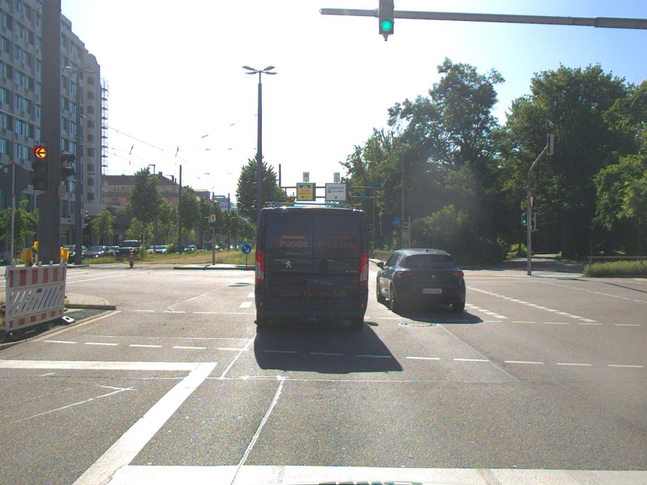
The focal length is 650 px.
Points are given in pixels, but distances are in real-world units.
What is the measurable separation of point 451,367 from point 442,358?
2.45 feet

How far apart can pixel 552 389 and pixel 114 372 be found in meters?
5.17

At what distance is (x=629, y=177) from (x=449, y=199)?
14789mm

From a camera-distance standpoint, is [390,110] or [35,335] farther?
[390,110]

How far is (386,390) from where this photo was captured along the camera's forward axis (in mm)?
7031

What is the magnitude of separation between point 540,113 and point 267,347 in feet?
192

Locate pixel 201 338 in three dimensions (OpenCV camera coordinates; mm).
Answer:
(-1988, 1493, 10708)

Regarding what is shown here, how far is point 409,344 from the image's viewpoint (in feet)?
34.2

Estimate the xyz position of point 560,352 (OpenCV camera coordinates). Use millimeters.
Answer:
(3616, 1600, 9913)

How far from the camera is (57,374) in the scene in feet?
26.0

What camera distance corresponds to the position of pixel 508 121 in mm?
67915

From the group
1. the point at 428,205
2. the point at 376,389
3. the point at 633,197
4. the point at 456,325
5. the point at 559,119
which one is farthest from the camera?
the point at 559,119

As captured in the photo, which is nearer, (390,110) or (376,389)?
(376,389)

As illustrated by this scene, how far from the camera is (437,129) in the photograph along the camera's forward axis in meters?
68.1

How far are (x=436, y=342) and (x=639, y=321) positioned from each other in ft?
18.7

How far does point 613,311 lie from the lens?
15.6 m

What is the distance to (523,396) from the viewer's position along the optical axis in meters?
6.92

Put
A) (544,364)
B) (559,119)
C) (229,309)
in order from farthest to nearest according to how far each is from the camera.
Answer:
1. (559,119)
2. (229,309)
3. (544,364)

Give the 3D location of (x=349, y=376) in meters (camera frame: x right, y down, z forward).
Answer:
(0.32, 1.58, 8.08)

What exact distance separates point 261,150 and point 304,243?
32345 millimetres

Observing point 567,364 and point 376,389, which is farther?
point 567,364

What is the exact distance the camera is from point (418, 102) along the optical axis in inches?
2647

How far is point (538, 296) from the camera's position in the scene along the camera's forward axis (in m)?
19.7
